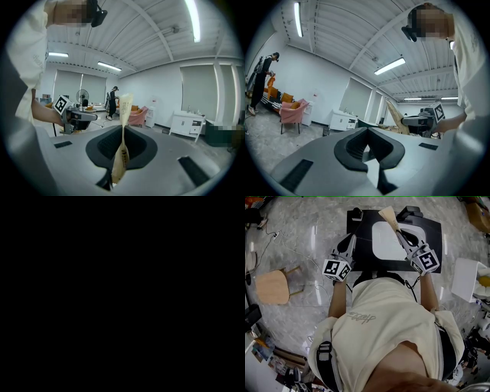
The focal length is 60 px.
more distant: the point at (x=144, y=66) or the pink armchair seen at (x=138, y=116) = point at (x=144, y=66)
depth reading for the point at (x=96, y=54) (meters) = 1.8
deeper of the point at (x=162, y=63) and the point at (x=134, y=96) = point at (x=134, y=96)
